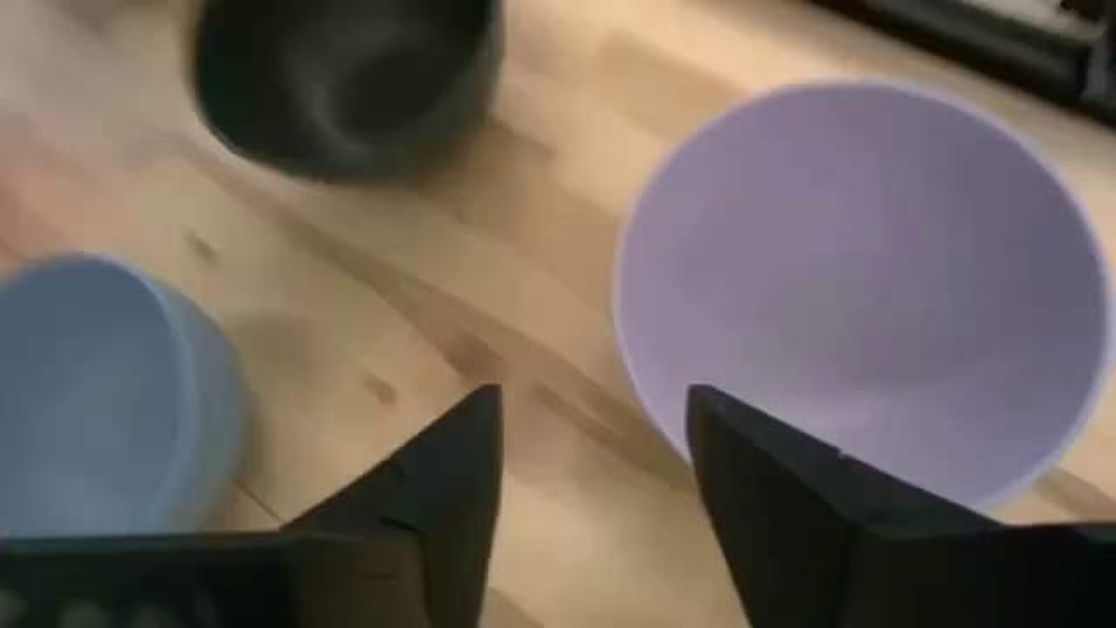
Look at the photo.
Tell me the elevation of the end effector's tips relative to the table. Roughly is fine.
Approximately 151 mm
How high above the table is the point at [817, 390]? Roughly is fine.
Approximately 0 mm
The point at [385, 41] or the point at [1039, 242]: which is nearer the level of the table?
The point at [385, 41]
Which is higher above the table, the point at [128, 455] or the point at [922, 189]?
The point at [922, 189]
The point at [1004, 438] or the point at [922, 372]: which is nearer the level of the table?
The point at [922, 372]
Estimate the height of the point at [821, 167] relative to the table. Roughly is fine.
Approximately 46 mm
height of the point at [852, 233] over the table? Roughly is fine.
Approximately 24 mm
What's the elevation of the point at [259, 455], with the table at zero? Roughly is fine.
Approximately 0 mm
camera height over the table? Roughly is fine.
Approximately 262 mm
